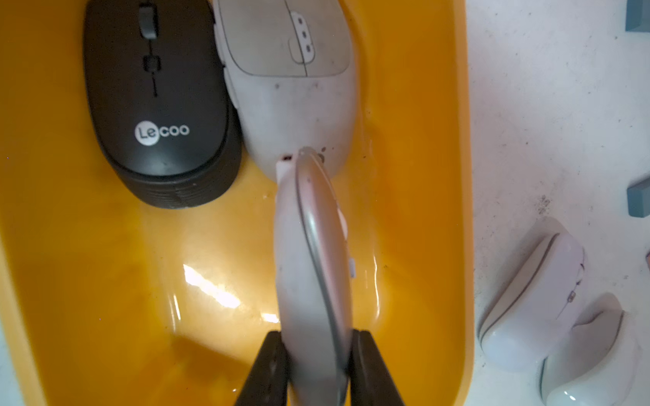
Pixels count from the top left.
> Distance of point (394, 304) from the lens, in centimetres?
17.4 cm
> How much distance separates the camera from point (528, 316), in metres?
0.194 m
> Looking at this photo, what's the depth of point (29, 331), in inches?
3.3 in
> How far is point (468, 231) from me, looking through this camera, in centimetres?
11.8 cm
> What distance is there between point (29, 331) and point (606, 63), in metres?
0.377 m
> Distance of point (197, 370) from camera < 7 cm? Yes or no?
no
